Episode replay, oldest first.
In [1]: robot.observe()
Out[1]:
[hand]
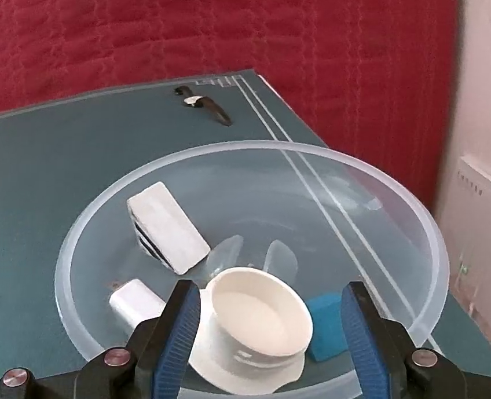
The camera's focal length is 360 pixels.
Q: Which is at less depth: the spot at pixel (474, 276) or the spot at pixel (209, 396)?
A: The spot at pixel (209, 396)
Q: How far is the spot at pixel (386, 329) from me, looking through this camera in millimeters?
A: 89 mm
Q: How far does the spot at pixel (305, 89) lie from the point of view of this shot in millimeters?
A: 710 mm
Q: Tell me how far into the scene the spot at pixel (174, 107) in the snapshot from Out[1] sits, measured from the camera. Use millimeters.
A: 503 mm
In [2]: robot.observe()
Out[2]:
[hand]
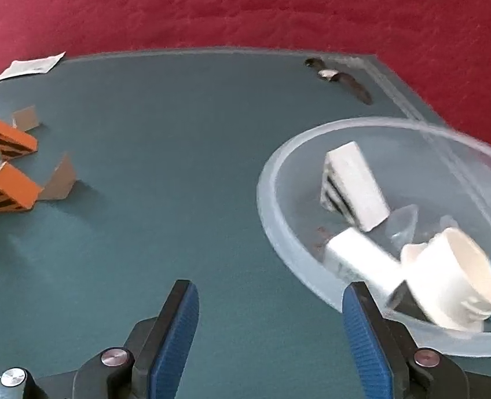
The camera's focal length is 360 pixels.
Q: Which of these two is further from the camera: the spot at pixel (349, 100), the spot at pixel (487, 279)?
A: The spot at pixel (349, 100)
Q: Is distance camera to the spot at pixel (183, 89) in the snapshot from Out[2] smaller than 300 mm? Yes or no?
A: No
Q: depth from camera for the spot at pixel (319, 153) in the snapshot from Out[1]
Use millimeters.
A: 288 mm
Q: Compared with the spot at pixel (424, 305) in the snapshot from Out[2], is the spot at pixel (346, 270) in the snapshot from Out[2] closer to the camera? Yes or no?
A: No
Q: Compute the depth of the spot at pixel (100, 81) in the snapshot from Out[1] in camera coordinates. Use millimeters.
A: 635 mm
